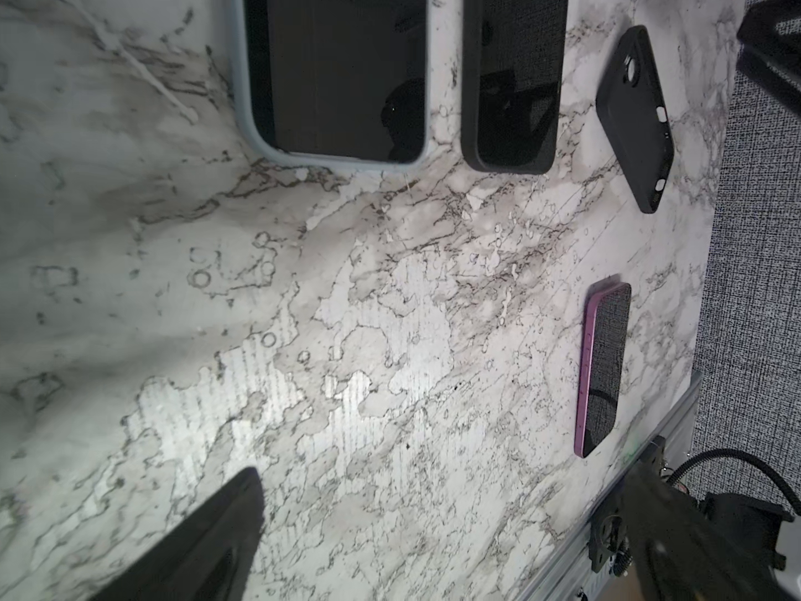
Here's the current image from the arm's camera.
With the gripper as reference, the purple phone located at (x=608, y=304) sits to the right.
Expressed in the hand's own frame, the displacement to the black phone case located at (x=630, y=99) is 0.157 m right, 0.074 m up and 0.261 m forward.
The along-axis distance from the fingertips to the purple phone located at (x=608, y=304) works out to 0.213 m.
